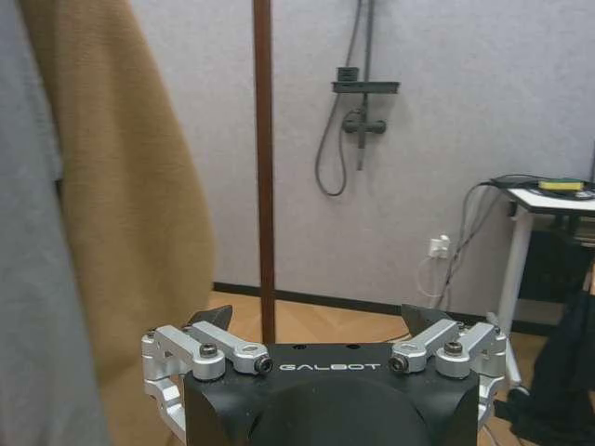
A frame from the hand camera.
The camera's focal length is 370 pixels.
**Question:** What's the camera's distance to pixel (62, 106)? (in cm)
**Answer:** 33.5cm

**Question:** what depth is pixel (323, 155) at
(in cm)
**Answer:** 173.0cm

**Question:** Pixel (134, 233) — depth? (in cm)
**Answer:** 37.9cm

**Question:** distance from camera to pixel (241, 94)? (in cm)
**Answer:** 174.3cm

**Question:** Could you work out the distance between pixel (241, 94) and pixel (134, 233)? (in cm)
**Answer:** 151.0cm

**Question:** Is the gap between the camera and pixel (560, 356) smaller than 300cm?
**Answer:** Yes

